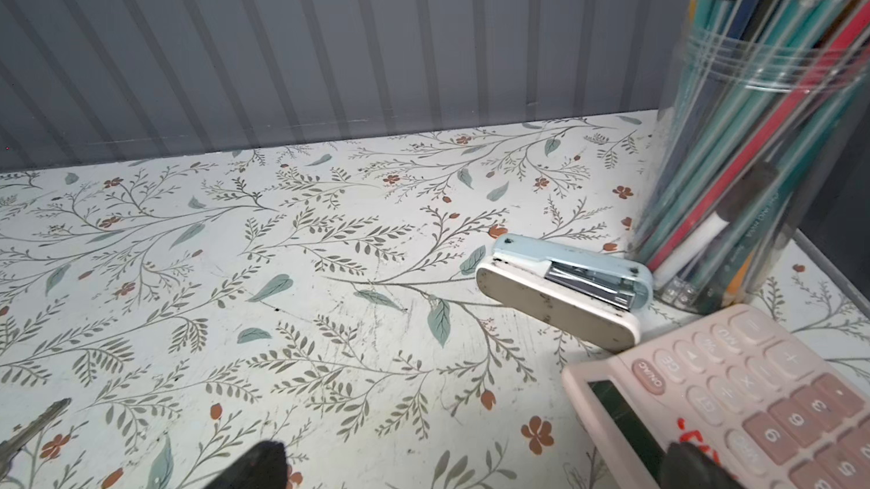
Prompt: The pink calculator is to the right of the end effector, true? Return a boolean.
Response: true

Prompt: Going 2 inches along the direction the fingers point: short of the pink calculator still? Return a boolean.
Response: true

